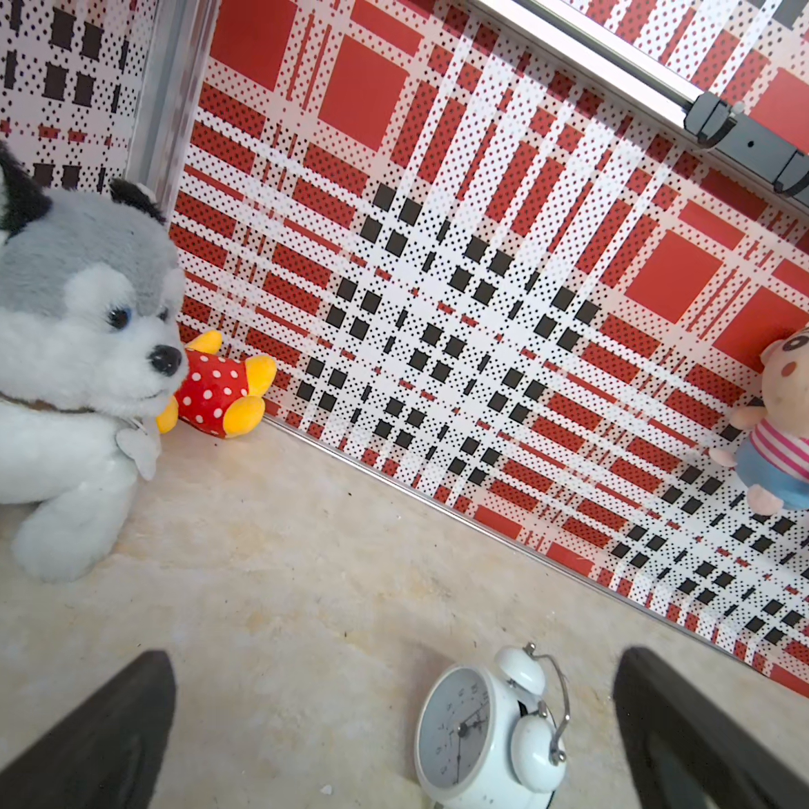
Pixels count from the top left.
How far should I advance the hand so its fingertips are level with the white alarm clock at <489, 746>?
3.6 in
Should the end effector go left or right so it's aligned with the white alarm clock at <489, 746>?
Right
